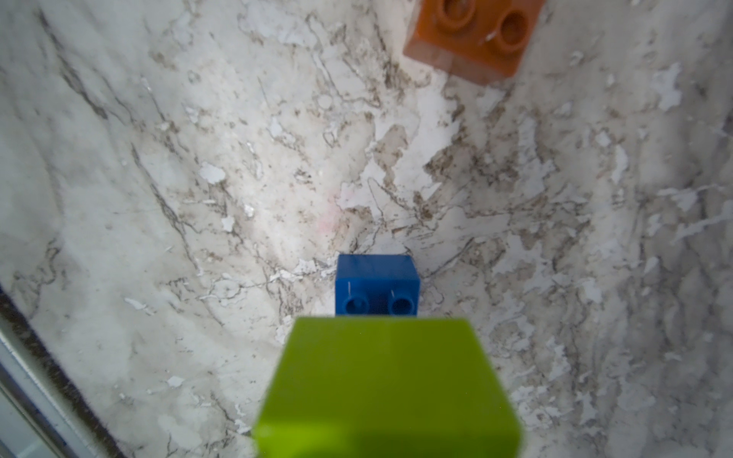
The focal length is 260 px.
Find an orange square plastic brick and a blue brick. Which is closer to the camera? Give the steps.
Orange square plastic brick: at (469, 37), depth ≈ 7.0 cm
Blue brick: at (378, 280), depth ≈ 9.4 cm
Depths: 7.0 < 9.4
Answer: orange square plastic brick
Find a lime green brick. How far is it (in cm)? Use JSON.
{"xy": [426, 403], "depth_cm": 4.7}
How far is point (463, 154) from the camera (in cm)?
9.9
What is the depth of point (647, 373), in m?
0.144
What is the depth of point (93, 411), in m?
0.130
